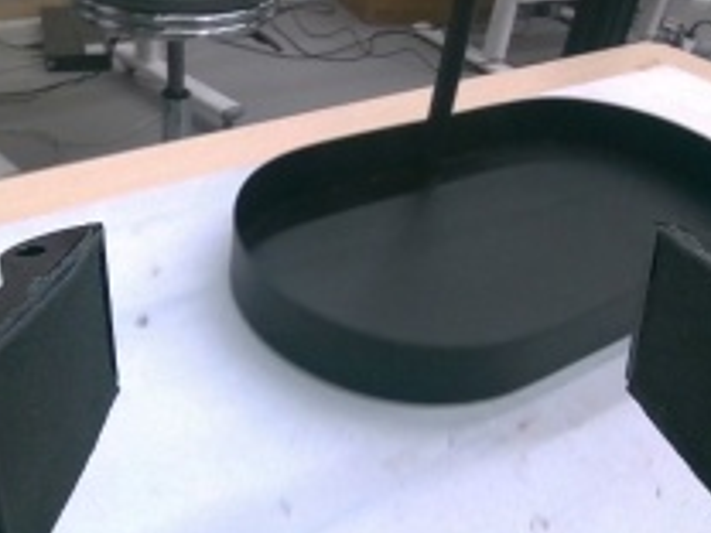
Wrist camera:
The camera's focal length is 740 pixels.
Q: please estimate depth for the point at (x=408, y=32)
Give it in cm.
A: 257.1 centimetres
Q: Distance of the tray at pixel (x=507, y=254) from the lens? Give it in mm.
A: 364 millimetres
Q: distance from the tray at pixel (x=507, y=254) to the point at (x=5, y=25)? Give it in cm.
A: 222.1 centimetres
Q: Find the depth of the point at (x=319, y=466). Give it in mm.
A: 245 millimetres
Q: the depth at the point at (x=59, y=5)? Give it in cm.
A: 219.2 centimetres
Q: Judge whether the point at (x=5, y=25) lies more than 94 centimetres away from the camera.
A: Yes
